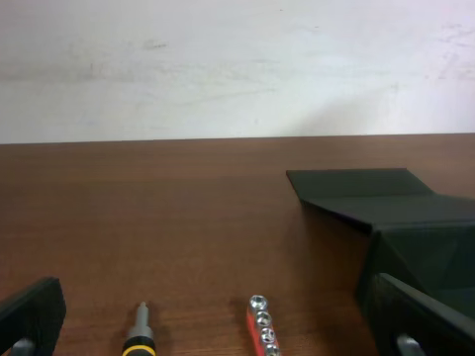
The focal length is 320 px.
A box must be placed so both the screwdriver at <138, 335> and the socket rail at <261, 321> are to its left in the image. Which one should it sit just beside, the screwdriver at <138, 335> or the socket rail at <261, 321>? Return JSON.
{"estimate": "the socket rail"}
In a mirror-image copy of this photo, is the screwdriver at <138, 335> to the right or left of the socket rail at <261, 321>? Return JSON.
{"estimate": "right"}
